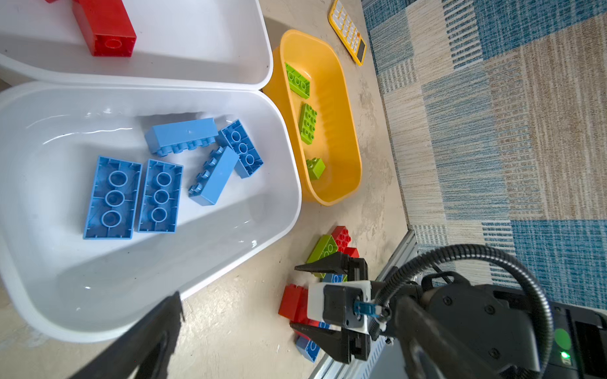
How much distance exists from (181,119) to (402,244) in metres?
0.695

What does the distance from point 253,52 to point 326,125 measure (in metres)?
0.196

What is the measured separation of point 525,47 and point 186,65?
0.729 meters

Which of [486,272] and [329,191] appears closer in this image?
[329,191]

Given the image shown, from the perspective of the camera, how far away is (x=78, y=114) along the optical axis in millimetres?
164

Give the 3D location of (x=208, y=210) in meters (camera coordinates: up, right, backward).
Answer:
(-0.023, -0.114, -0.257)

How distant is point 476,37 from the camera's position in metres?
0.580

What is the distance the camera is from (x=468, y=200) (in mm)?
682

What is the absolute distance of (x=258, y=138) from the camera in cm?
29.9

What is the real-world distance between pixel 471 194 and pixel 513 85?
10.75 inches

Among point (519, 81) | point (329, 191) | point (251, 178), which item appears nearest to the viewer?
point (251, 178)

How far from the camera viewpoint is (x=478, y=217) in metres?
0.679

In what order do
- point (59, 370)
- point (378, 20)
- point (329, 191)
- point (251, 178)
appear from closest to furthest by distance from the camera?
1. point (59, 370)
2. point (251, 178)
3. point (329, 191)
4. point (378, 20)

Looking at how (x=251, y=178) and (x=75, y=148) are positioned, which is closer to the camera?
(x=75, y=148)

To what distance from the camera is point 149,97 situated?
17.8 cm

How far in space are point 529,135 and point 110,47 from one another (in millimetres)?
818

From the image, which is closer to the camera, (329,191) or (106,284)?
(106,284)

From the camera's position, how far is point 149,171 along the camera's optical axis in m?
0.200

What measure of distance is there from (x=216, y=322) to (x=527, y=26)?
0.826 metres

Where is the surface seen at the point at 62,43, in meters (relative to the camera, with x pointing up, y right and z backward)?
(0.116, -0.205, -0.171)

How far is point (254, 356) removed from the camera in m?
0.291

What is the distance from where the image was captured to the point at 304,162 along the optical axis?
0.297 m

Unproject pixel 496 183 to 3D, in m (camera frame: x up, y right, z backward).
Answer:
(0.017, 0.520, -0.633)
